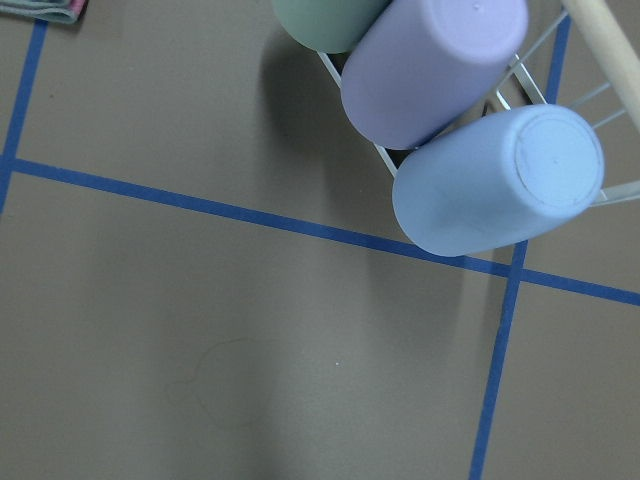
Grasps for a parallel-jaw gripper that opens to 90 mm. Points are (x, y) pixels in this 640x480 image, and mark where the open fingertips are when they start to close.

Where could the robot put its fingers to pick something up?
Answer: [[473, 107], [538, 242]]

